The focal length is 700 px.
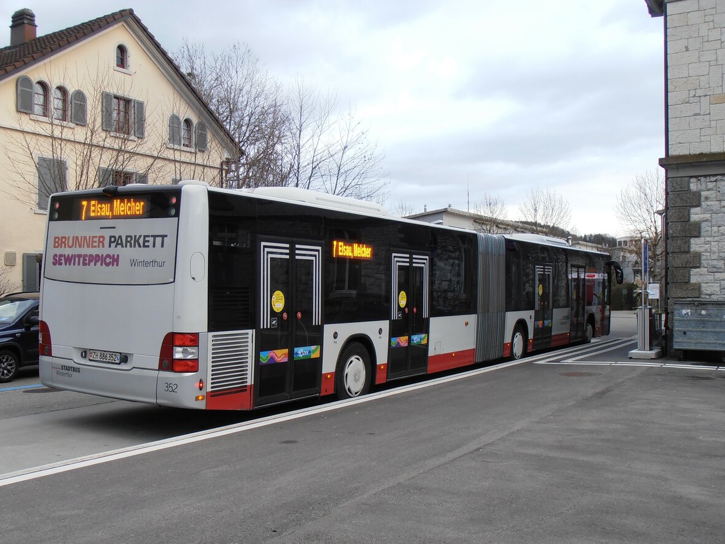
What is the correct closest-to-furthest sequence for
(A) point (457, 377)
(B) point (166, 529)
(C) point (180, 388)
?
(B) point (166, 529), (C) point (180, 388), (A) point (457, 377)

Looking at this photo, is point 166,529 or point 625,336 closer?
point 166,529

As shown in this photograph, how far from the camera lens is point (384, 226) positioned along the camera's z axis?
38.4 ft

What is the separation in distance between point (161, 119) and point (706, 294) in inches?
861

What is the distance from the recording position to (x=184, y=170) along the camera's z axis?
28625mm

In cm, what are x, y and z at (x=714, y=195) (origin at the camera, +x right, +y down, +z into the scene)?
(818, -178, 1623)

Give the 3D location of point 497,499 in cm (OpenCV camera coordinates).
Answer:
(107, 181, 555)

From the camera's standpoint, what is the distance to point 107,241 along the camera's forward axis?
8671 mm

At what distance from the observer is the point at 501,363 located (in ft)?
54.5

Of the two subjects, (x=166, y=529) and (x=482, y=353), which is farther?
(x=482, y=353)

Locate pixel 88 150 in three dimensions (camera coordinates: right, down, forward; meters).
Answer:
(-8.16, -3.60, 20.86)

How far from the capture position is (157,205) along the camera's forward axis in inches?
325

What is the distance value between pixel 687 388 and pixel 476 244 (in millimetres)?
5112

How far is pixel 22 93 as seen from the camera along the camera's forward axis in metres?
24.9

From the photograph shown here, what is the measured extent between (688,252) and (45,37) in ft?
89.7

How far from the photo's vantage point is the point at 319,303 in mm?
9923

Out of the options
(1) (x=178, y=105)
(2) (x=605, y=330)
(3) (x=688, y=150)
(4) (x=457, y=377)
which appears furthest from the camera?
(1) (x=178, y=105)

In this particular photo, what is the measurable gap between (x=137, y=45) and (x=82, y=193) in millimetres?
23213

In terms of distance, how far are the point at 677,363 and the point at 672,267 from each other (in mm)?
2318

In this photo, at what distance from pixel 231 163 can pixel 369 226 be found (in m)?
18.1

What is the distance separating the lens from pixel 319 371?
9986 mm

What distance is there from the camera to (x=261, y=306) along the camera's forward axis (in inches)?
346
